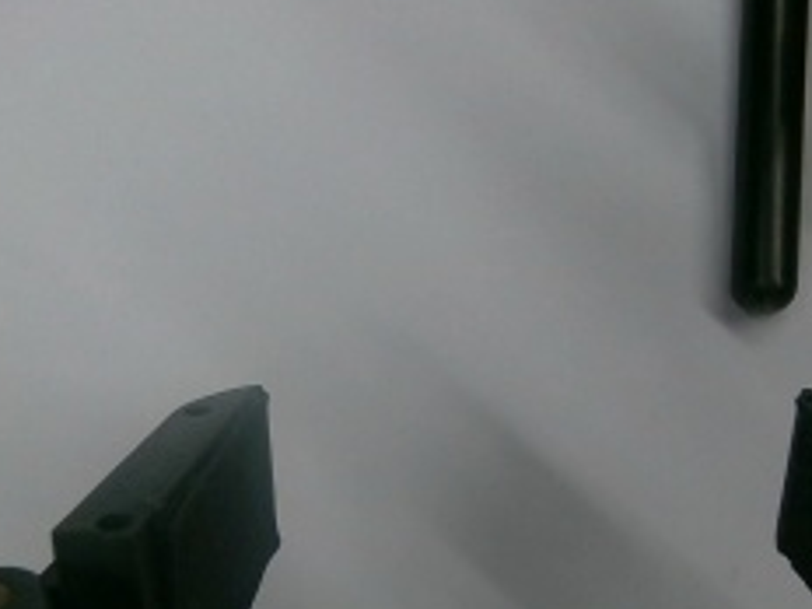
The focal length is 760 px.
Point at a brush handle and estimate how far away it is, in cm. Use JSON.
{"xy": [768, 145], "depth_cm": 13.8}
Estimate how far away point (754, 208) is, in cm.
13.9
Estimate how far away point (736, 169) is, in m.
0.144
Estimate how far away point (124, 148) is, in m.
0.152
